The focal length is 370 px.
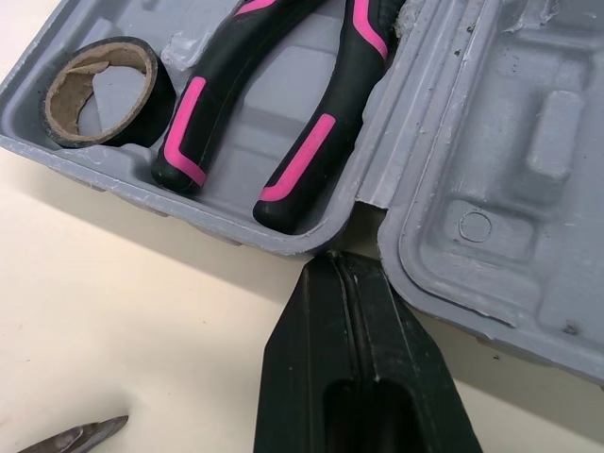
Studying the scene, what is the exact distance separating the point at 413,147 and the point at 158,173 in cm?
6.6

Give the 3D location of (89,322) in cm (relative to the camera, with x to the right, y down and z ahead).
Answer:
(-6.2, 2.7, 10.4)

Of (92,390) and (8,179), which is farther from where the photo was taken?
(8,179)

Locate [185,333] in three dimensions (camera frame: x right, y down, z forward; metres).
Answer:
(-0.032, 0.028, 0.099)

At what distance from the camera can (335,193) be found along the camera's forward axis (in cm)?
8.9

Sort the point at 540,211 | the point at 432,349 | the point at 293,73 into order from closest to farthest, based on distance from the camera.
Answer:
the point at 432,349 < the point at 540,211 < the point at 293,73

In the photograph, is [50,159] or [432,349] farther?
[50,159]

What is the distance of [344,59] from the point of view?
4.00 inches

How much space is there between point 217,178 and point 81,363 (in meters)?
0.06

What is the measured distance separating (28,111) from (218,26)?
67 millimetres

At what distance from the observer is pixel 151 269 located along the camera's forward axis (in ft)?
0.35

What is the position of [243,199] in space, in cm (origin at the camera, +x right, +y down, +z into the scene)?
(-1.8, -0.8, 10.4)

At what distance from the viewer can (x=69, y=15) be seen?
0.12 metres

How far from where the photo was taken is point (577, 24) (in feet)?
0.33

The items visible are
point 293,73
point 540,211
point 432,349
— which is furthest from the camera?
point 293,73

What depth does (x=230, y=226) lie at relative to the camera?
0.09 metres

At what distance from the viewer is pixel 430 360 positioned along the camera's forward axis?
0.209 feet

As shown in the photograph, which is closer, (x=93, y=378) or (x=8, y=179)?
(x=93, y=378)

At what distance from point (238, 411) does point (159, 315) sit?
0.03 m

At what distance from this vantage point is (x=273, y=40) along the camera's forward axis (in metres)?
0.12

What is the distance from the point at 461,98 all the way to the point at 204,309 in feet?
0.28

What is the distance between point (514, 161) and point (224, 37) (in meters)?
0.09

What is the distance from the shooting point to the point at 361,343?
63 millimetres
